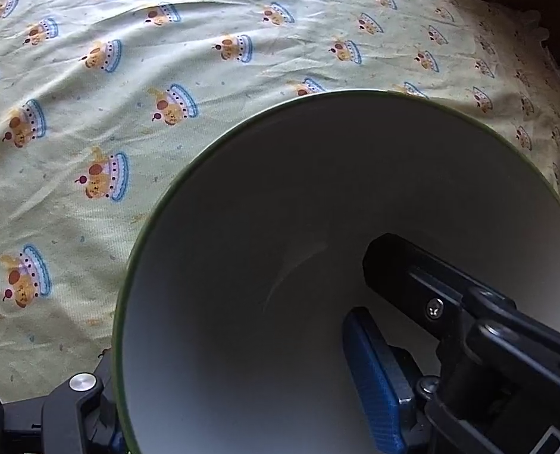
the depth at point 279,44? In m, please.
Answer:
0.315 m, roughly.
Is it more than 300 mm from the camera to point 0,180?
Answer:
No
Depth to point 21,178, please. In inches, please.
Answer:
8.1 in, roughly.
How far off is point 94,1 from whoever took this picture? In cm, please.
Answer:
Maybe 27.9 cm.
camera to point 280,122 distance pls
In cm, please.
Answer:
I'd estimate 8.6 cm.
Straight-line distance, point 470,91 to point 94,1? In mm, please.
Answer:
Approximately 431 mm.
